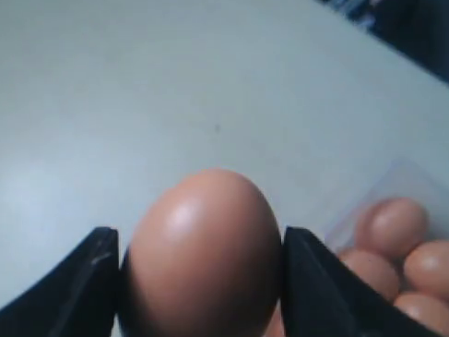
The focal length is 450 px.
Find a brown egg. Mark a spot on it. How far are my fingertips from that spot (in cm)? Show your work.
Where the fingertips would meet: pixel (202, 259), depth ≈ 12.0 cm
Brown egg: pixel (203, 263), depth ≈ 9.9 cm
Ahead = object depth − fingertip depth = 9.9 − 12.0 = -2.1 cm
Right of the fingertips ≈ 0.0 cm
Down from the fingertips ≈ -0.5 cm
Straight-line distance = √(ahead² + right² + down²) = √((-2.1)² + 0.0² + (-0.5)²) = 2.2 cm
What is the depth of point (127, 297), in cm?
10.5
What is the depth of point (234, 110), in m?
0.465
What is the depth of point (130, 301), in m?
0.104
